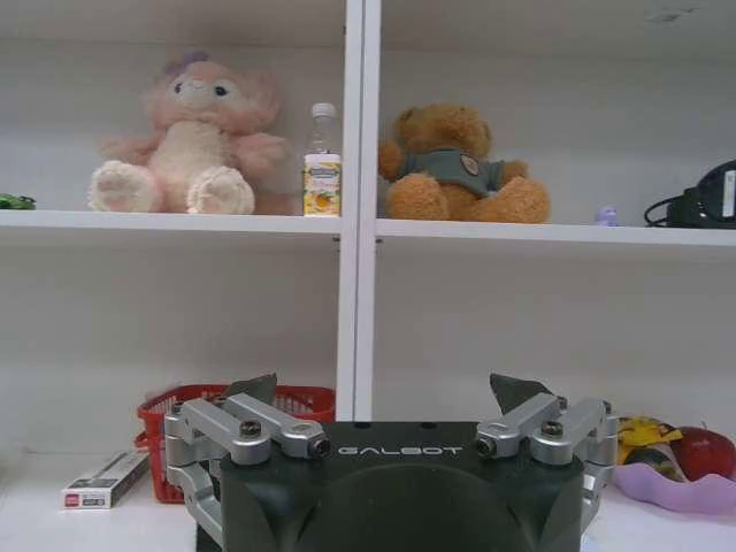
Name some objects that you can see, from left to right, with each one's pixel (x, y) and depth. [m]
- white box: [100, 488], 0.534 m
- pink plush toy: [207, 147], 0.600 m
- red plastic basket: [317, 404], 0.697 m
- clear plastic bottle: [322, 159], 0.527 m
- brown teddy bear: [439, 171], 0.611 m
- small purple toy: [607, 215], 0.585 m
- yellow snack bag: [635, 431], 0.636 m
- red apple: [700, 452], 0.610 m
- black headphones: [711, 202], 0.573 m
- purple plastic bowl: [713, 493], 0.531 m

